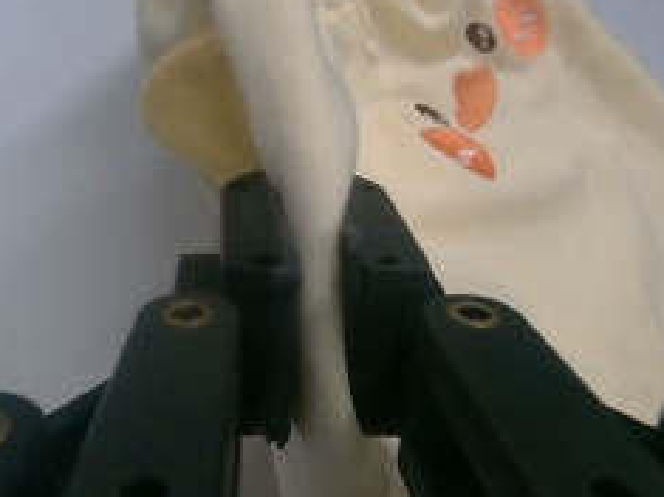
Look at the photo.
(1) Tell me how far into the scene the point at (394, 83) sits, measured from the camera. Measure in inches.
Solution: 9.8in, roughly.
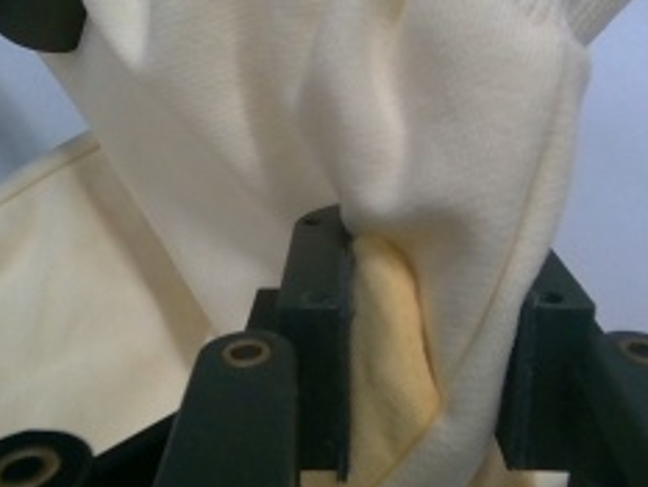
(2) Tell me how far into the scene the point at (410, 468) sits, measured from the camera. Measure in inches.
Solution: 3.2in, roughly.
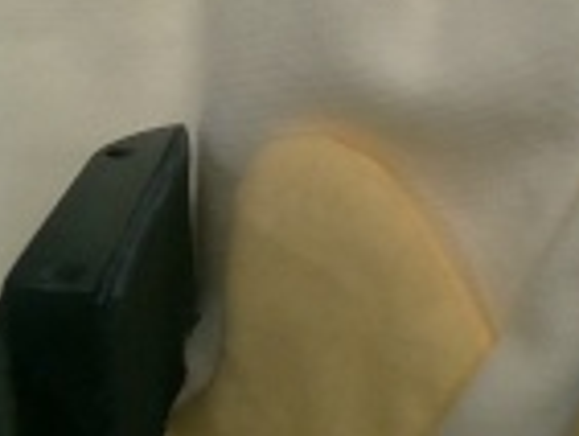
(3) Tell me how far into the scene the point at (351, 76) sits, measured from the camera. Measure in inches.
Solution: 3.3in, roughly.
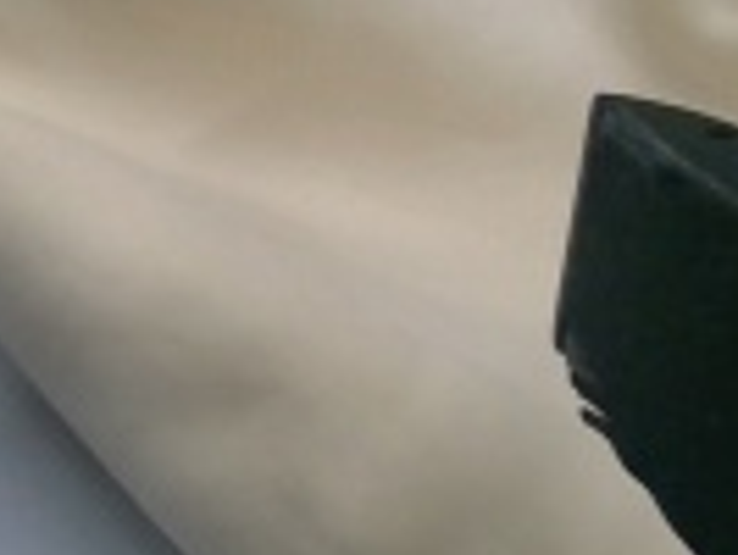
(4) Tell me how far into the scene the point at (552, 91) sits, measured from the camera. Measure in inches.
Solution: 6.5in, roughly.
